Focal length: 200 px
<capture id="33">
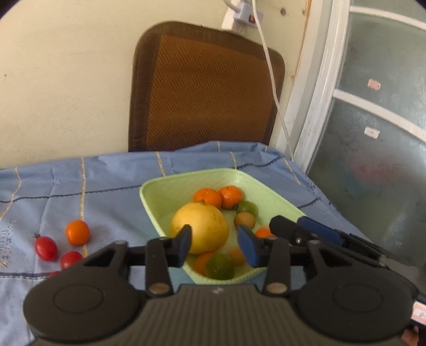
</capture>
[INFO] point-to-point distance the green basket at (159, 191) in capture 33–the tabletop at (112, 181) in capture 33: 13.6 centimeters
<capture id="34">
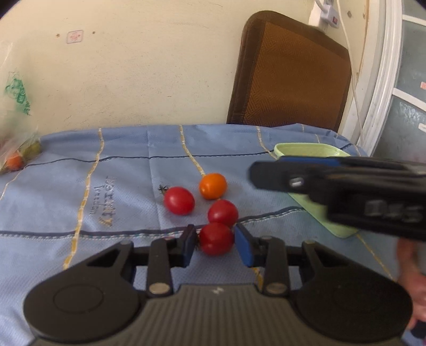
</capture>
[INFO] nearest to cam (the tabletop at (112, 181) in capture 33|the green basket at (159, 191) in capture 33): the green basket
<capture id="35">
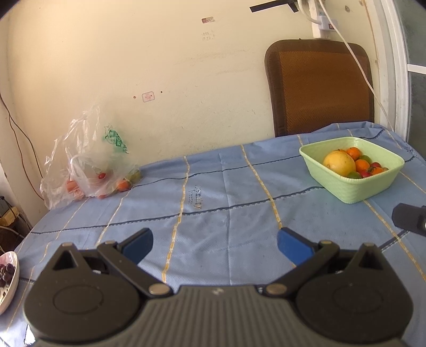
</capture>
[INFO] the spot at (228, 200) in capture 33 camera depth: 29.5 centimeters
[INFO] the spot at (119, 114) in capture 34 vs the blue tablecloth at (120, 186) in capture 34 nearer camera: the blue tablecloth at (120, 186) in capture 34
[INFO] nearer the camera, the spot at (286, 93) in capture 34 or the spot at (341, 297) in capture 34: the spot at (341, 297) in capture 34
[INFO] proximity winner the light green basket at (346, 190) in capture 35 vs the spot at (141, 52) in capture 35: the light green basket at (346, 190) in capture 35
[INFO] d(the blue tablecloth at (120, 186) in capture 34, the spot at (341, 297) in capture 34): 23.9 centimeters
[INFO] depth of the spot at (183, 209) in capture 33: 20.7 centimeters
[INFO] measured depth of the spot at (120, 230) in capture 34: 16.9 centimeters
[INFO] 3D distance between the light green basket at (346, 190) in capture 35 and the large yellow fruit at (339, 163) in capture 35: 5.4 centimeters
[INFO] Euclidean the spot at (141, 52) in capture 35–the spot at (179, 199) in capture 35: 40.2 centimeters
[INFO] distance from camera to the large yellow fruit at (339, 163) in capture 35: 28.3 centimeters
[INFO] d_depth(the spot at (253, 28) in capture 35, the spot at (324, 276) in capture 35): 34.0 centimeters
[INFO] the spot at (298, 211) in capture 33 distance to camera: 25.0 centimeters
